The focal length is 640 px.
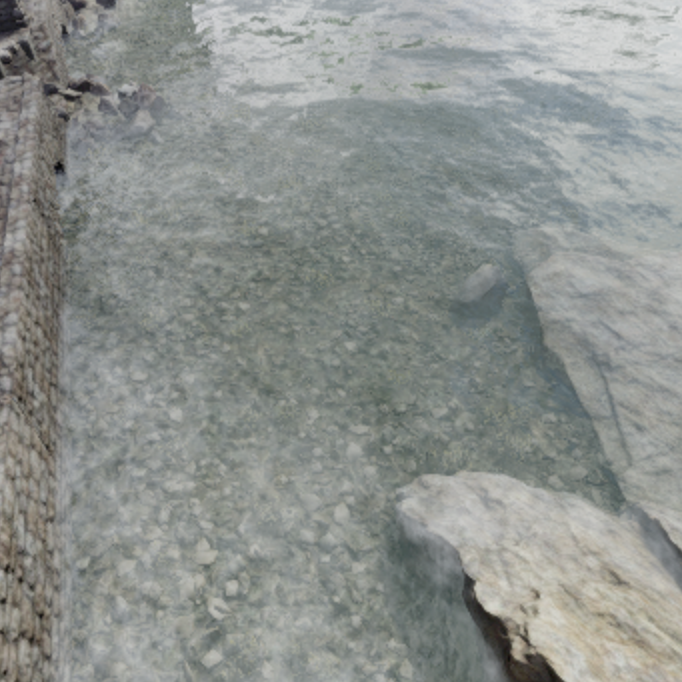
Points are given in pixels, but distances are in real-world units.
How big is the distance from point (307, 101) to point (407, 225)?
5.40 m

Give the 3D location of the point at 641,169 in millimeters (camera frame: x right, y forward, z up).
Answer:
(5562, 12443, 3265)

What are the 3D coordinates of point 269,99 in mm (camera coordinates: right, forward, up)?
(-1784, 15079, 5853)

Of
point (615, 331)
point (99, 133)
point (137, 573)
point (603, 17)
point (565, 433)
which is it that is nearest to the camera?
point (137, 573)

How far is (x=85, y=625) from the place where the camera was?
21.5 ft

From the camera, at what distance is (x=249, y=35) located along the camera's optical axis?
58.9ft

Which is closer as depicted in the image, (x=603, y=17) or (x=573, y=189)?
(x=573, y=189)

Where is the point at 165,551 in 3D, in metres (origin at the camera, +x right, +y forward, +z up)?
(-2.00, 7.11, -2.33)

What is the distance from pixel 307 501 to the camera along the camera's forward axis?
7.64 meters

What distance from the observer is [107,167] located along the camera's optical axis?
12874 mm

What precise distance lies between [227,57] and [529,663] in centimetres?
1617

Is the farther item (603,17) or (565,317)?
(603,17)

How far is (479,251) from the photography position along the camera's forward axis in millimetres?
10920

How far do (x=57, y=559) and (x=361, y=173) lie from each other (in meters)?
9.01

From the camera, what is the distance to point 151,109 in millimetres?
14404

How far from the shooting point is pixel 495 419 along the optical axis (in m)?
8.53

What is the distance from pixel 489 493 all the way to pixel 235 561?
2859 millimetres

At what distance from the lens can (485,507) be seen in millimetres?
7062

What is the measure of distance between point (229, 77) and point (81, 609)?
13.4m

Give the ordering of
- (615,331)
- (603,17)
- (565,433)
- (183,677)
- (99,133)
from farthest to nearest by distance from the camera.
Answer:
(603,17)
(99,133)
(615,331)
(565,433)
(183,677)

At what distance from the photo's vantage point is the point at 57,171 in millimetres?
12069

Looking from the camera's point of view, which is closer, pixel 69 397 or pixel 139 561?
pixel 139 561

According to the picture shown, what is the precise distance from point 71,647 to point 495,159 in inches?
434
